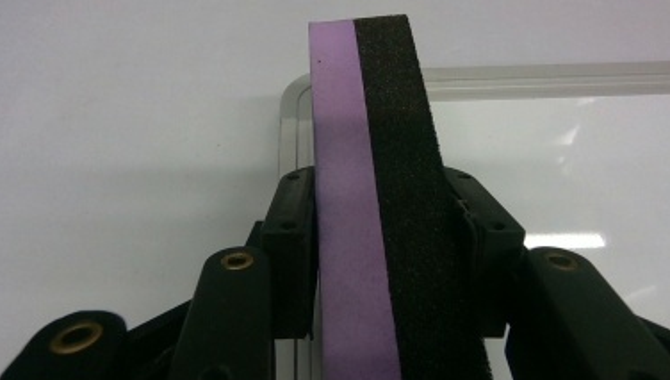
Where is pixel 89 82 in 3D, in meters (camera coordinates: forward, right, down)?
(0.179, -0.114, -0.050)

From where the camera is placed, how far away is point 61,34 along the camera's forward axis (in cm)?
19.5

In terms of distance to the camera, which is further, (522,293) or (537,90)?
(537,90)

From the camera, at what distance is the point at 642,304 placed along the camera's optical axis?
11.9 cm

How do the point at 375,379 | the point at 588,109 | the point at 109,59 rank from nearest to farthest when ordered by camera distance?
the point at 375,379 < the point at 588,109 < the point at 109,59

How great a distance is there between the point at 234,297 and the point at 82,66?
0.18m

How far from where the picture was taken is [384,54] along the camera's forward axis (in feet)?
0.29

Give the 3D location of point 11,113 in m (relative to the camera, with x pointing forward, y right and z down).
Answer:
(0.171, -0.144, -0.034)

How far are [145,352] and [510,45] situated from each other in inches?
7.64

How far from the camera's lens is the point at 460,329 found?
0.211 ft

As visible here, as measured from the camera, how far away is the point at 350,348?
6.3 centimetres

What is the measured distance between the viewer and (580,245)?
12.7 cm

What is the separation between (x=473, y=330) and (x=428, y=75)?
124 mm

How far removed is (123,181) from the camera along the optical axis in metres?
0.15

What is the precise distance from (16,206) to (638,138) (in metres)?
0.24

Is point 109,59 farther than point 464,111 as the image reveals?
Yes

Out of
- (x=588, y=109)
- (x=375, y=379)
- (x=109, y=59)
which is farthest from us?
(x=109, y=59)

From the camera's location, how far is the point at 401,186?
0.07 meters

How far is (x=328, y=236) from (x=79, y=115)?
0.15m

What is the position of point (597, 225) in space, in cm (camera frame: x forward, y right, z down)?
(13.1, 9.0, 1.2)

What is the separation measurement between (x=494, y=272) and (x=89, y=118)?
17.5cm

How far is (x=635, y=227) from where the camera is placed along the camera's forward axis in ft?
0.43

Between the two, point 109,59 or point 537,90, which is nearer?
point 537,90
